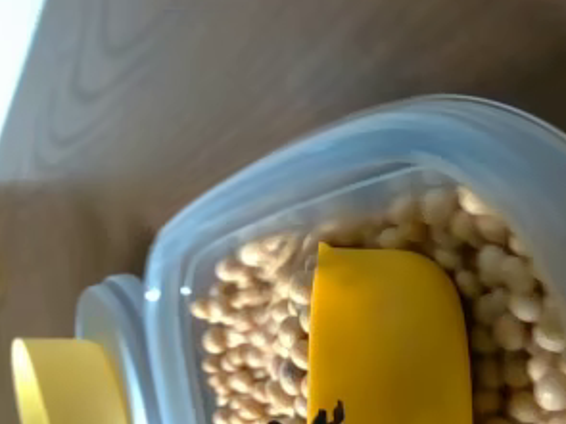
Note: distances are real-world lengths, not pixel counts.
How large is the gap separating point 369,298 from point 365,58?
11.7 centimetres

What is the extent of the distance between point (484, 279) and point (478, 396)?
0.023m

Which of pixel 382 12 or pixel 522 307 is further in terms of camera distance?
pixel 382 12

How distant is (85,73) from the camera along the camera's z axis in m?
0.492

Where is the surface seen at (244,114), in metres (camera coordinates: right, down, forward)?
(-0.017, -0.043, 0.282)

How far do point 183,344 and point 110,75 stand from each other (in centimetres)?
29.5

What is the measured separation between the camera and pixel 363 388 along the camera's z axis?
0.109 m

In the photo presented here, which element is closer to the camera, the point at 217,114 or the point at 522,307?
the point at 522,307

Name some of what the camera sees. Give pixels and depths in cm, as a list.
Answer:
- yellow scoop (386,378): 10.9 cm

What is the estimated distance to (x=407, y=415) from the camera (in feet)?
0.358

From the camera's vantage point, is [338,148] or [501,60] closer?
[338,148]

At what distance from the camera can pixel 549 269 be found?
74 mm

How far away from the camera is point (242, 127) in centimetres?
28.5

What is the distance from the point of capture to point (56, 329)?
0.713 meters

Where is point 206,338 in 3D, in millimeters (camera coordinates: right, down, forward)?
(-24, 39, 190)

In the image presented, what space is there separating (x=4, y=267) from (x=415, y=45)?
976 mm

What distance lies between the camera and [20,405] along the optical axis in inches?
16.60

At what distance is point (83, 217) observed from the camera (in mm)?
548
